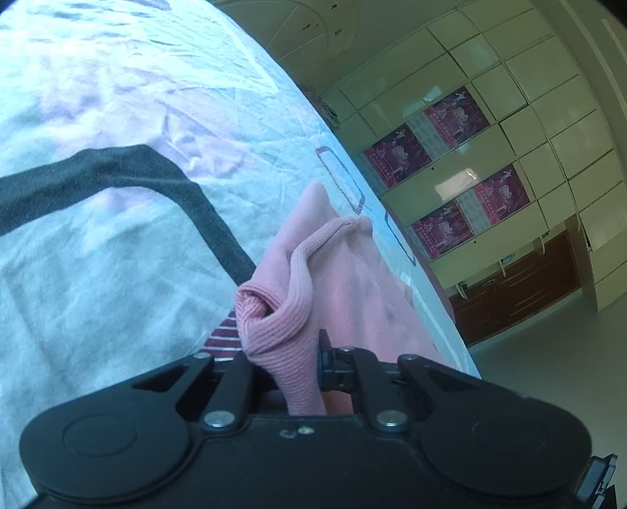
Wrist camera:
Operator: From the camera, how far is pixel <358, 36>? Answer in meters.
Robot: 1.349 meters
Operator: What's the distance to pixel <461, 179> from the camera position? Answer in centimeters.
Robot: 209.8 centimeters
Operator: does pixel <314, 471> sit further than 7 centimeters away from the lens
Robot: nope
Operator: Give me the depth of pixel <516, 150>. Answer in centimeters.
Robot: 181.5 centimeters
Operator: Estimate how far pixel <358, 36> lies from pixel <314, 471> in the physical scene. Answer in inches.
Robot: 77.3 inches
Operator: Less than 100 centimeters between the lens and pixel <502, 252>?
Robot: nope
